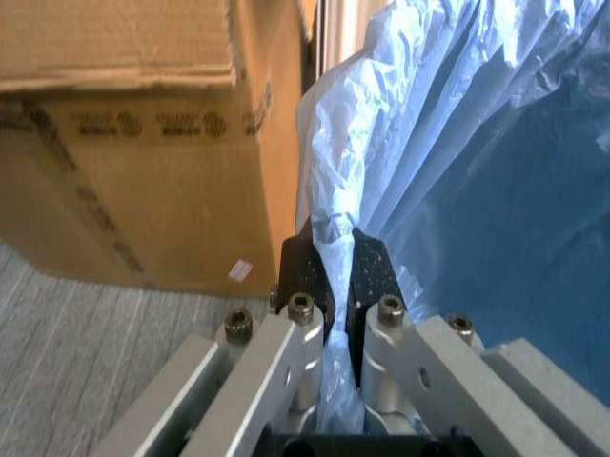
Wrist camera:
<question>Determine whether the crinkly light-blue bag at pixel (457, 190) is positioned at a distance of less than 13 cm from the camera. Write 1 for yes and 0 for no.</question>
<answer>0</answer>
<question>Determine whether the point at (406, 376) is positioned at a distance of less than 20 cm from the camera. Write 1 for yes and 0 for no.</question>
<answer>1</answer>
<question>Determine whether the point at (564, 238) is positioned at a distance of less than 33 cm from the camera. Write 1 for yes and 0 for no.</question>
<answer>1</answer>
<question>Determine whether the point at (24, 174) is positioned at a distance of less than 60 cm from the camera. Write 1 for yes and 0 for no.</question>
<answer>1</answer>
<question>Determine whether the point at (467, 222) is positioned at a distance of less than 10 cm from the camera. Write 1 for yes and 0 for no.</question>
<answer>0</answer>
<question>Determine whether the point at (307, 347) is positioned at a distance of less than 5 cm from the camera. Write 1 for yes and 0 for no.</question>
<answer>0</answer>
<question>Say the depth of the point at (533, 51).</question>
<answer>approx. 15.4 cm</answer>
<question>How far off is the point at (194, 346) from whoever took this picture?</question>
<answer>approx. 8.0 cm</answer>
